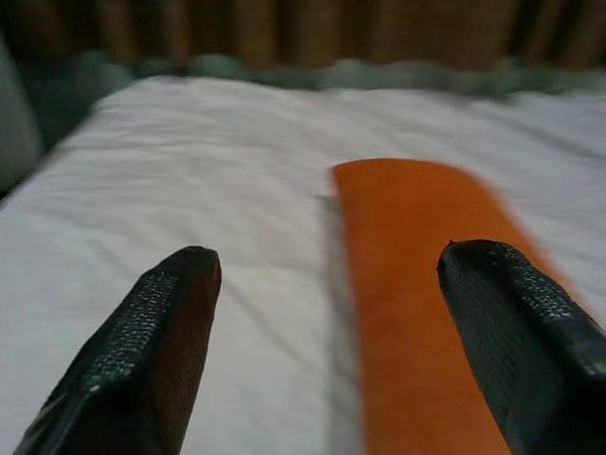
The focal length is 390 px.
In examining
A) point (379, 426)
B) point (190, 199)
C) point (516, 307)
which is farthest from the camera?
point (190, 199)

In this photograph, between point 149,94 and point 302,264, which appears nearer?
point 302,264

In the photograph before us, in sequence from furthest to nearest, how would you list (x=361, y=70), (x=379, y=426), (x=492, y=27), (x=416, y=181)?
(x=361, y=70) > (x=492, y=27) > (x=416, y=181) > (x=379, y=426)

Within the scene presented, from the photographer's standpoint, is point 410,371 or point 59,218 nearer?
point 410,371

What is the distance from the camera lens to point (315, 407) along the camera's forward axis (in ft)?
1.094

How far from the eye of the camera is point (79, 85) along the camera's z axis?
953 millimetres

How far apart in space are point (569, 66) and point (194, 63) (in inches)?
36.02

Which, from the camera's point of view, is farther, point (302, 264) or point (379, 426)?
point (302, 264)

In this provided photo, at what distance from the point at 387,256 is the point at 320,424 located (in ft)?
0.524

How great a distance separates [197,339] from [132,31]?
962mm

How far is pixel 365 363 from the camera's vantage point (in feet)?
0.937

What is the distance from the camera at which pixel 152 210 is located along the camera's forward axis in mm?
540

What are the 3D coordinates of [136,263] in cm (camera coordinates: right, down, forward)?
(-20.3, 4.3, 45.8)

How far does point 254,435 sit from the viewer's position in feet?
1.024

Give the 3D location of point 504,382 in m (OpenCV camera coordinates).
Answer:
(0.038, 0.030, 0.072)

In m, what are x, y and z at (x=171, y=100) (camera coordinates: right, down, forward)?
(-0.301, -0.287, 0.856)

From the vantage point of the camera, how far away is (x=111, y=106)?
837 mm

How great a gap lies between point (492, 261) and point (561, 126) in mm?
1002

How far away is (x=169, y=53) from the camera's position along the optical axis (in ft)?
2.807

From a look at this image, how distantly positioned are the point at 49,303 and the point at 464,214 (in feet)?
1.495

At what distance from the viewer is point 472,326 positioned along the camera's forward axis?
8.5 cm

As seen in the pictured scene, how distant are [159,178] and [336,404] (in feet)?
1.449

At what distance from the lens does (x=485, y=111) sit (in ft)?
3.015
